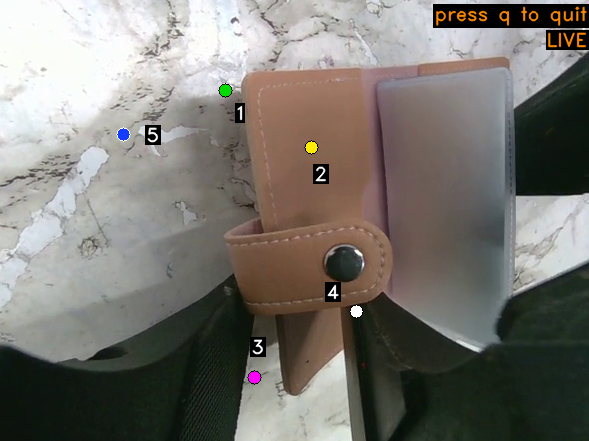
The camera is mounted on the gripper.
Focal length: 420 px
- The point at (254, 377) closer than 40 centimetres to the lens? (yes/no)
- Yes
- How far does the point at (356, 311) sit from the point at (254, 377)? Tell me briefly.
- I'd say 7.7 centimetres.
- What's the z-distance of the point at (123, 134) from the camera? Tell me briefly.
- Around 12.8 centimetres.
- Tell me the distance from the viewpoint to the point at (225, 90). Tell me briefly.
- 14.1 centimetres, roughly.
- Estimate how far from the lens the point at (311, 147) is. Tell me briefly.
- Looks like 12.5 centimetres.
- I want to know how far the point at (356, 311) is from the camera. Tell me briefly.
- Around 10.7 centimetres.
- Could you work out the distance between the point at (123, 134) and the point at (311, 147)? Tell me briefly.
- 5.6 centimetres
